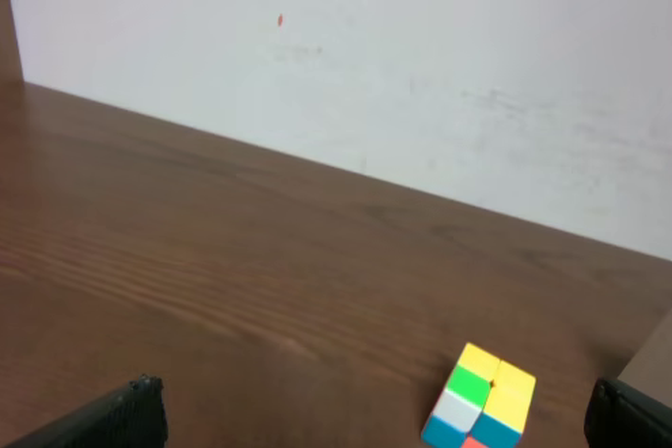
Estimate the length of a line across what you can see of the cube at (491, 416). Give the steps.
Real size ≈ 4.8 cm
Edges: (443, 392), (521, 432)
Size in pixels = √((521 − 443)² + (432 − 392)²) = 88 px
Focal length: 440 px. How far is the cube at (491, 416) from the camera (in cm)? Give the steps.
Depth = focal length × real size ÷ size in pixels = 440 × 4.8 ÷ 88 = 24.0 cm
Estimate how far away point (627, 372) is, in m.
0.32
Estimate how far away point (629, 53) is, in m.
0.50
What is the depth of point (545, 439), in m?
0.31
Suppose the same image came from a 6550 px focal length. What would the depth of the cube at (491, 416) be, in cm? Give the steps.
Depth = focal length × real size ÷ size in pixels = 6550 × 4.8 ÷ 88 = 357.3 cm
